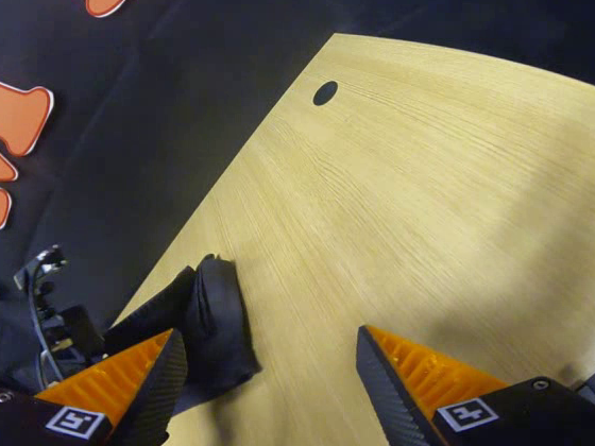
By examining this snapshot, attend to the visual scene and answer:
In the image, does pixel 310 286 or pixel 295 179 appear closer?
pixel 310 286

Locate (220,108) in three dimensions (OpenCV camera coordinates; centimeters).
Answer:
(-14.1, -24.0, 58.6)

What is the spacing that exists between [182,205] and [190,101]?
250 mm

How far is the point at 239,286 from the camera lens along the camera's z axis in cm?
44.5

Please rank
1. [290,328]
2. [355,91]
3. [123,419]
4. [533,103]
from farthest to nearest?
1. [355,91]
2. [290,328]
3. [533,103]
4. [123,419]

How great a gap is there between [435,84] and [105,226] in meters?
0.65

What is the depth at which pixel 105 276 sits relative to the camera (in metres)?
0.70

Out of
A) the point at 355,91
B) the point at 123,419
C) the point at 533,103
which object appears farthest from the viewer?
the point at 355,91

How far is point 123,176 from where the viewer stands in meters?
0.58

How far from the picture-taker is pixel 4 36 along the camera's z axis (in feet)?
1.02

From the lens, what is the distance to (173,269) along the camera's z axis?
650 mm

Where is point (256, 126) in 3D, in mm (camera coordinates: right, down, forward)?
(-80, -217, 648)

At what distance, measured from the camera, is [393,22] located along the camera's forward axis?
569 mm

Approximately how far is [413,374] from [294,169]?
15.97 inches

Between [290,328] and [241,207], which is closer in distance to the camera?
[290,328]

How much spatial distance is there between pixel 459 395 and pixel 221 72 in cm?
61.1

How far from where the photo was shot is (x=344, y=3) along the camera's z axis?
1.749 ft

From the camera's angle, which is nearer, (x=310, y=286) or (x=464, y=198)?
(x=464, y=198)

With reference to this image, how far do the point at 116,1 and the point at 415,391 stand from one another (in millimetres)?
621

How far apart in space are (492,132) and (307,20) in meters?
0.47

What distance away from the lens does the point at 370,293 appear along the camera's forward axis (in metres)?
0.29

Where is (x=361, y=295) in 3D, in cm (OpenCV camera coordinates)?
(5.9, 7.5, 30.0)

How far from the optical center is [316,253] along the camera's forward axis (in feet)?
1.22
